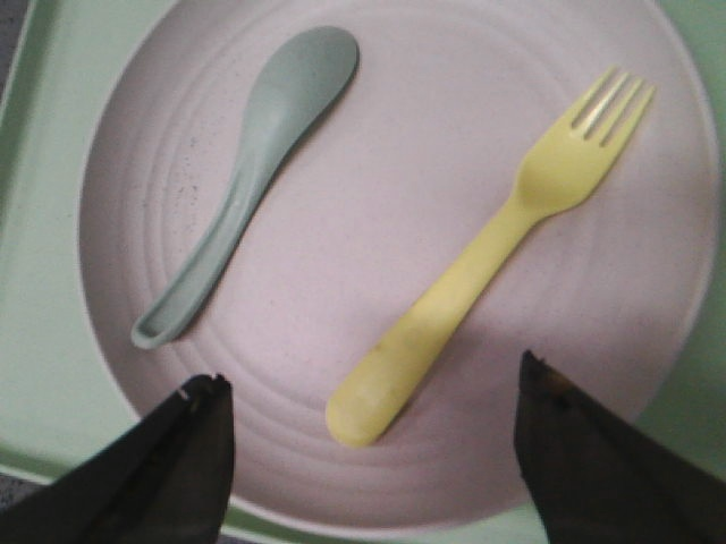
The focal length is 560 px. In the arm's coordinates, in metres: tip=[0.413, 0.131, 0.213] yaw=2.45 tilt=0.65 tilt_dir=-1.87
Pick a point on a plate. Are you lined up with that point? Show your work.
Plate: pixel (462, 82)
Spot straight below the gripper: (442, 402)
Offset right in the picture ≈ 0.015 m
Offset up in the picture ≈ 0.121 m
Picture right, in the arm's axes = (cos(yaw), sin(yaw)) = (cos(2.45), sin(2.45)) = (-0.770, 0.638)
Picture up, in the arm's axes = (-sin(yaw), cos(yaw)) = (-0.638, -0.770)
Move = offset right × picture right + offset up × picture up = 0.015 × (-0.770, 0.638) + 0.121 × (-0.638, -0.770) = (-0.089, -0.084) m
Target = tip + move = (0.413, 0.131) + (-0.089, -0.084) = (0.324, 0.047) m
Distance to move = √((-0.089)² + (-0.084)²) = 0.122 m
Lined up (within 0.02 m)? 0.122 ≥ 0.02, so no
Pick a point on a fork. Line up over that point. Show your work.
Fork: pixel (568, 161)
Spot straight below the gripper: (442, 402)
Offset right in the picture ≈ 0.050 m
Offset up in the picture ≈ 0.082 m
Picture right, in the arm's axes = (cos(yaw), sin(yaw)) = (cos(2.45), sin(2.45)) = (-0.770, 0.638)
Picture up, in the arm's axes = (-sin(yaw), cos(yaw)) = (-0.638, -0.770)
Move = offset right × picture right + offset up × picture up = 0.050 × (-0.770, 0.638) + 0.082 × (-0.638, -0.770) = (-0.091, -0.031) m
Target = tip + move = (0.413, 0.131) + (-0.091, -0.031) = (0.322, 0.100) m
Distance to move = √((-0.091)² + (-0.031)²) = 0.096 m
Lined up before the move (within 0.02 m)? 0.096 ≥ 0.02, so no
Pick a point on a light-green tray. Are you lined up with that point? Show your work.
Light-green tray: pixel (64, 408)
Spot straight below the gripper: (442, 402)
Offset right in the picture ≈ -0.165 m
Offset up in the picture ≈ 0.001 m
Picture right, in the arm's axes = (cos(yaw), sin(yaw)) = (cos(2.45), sin(2.45)) = (-0.770, 0.638)
Picture up, in the arm's axes = (-sin(yaw), cos(yaw)) = (-0.638, -0.770)
Move = offset right × picture right + offset up × picture up = -0.165 × (-0.770, 0.638) + 0.001 × (-0.638, -0.770) = (0.126, -0.106) m
Target = tip + move = (0.413, 0.131) + (0.126, -0.106) = (0.539, 0.025) m
Distance to move = √(0.126² + (-0.106)²) = 0.165 m
Lined up (within 0.02 m)? 0.165 ≥ 0.02, so no
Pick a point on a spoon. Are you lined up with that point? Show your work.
Spoon: pixel (309, 73)
Spot straight below the gripper: (442, 402)
Offset right in the picture ≈ -0.043 m
Offset up in the picture ≈ 0.129 m
Picture right, in the arm's axes = (cos(yaw), sin(yaw)) = (cos(2.45), sin(2.45)) = (-0.770, 0.638)
Picture up, in the arm's axes = (-sin(yaw), cos(yaw)) = (-0.638, -0.770)
Move = offset right × picture right + offset up × picture up = -0.043 × (-0.770, 0.638) + 0.129 × (-0.638, -0.770) = (-0.049, -0.127) m
Target = tip + move = (0.413, 0.131) + (-0.049, -0.127) = (0.364, 0.004) m
Distance to move = √((-0.049)² + (-0.127)²) = 0.136 m
Lined up (within 0.02 m)? 0.136 ≥ 0.02, so no
